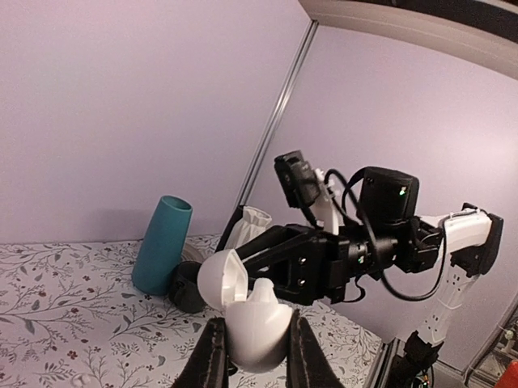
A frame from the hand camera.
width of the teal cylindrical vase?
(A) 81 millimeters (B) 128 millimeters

(A)

